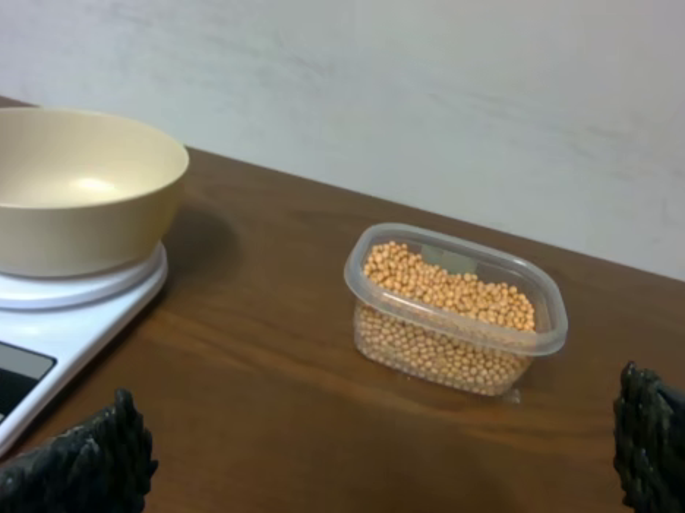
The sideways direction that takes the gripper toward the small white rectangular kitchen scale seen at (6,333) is left.
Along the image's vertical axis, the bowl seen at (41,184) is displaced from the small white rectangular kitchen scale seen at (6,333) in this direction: up.
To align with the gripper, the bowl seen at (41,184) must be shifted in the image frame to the right.
